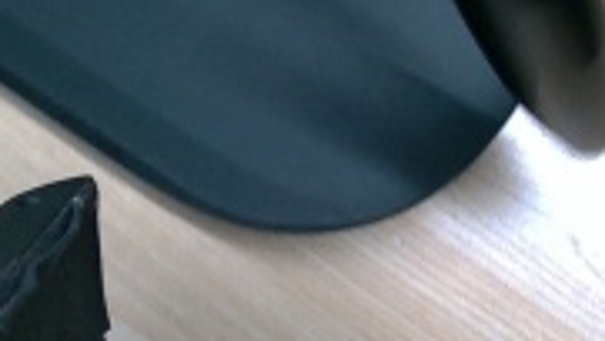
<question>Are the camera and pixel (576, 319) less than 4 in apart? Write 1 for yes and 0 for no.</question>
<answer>0</answer>
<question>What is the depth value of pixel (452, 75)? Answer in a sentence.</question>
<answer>I'd estimate 9.2 in.</answer>
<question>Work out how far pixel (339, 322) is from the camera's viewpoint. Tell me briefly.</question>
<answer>About 9.2 in.</answer>
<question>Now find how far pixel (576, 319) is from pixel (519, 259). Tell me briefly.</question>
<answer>Looks like 1.0 in.</answer>
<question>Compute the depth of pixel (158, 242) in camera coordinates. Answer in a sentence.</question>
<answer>The depth is 9.7 in.</answer>
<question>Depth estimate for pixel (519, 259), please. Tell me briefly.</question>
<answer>8.9 in or so.</answer>
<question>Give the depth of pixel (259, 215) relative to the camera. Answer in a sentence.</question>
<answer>The depth is 9.4 in.</answer>
